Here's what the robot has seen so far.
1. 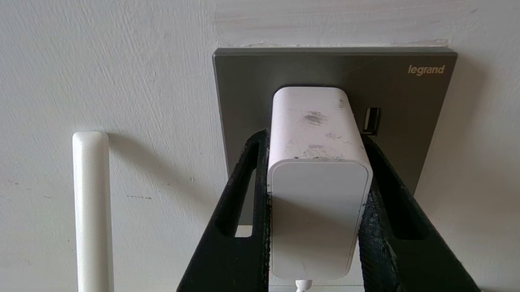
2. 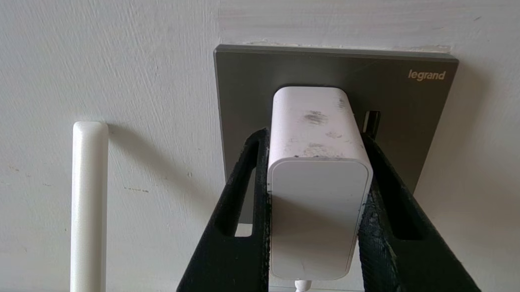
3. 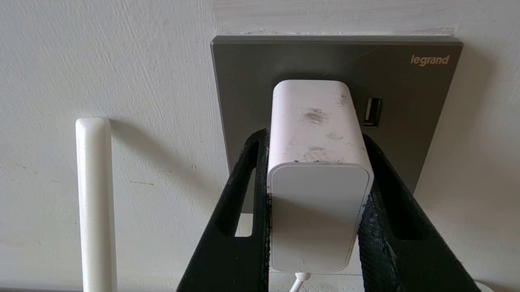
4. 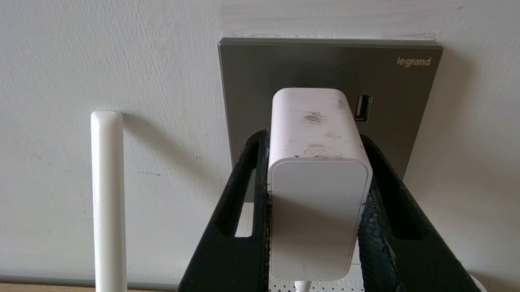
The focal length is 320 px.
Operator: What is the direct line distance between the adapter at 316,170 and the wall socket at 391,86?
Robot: 6.3 cm
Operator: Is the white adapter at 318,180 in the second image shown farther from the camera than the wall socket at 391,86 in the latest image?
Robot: no
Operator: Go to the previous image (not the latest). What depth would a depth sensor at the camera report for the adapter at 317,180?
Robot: 9.2 cm
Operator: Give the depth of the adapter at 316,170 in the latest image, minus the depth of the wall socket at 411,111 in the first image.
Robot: -3.2 cm
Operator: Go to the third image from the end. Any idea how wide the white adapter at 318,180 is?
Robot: 3.0 cm
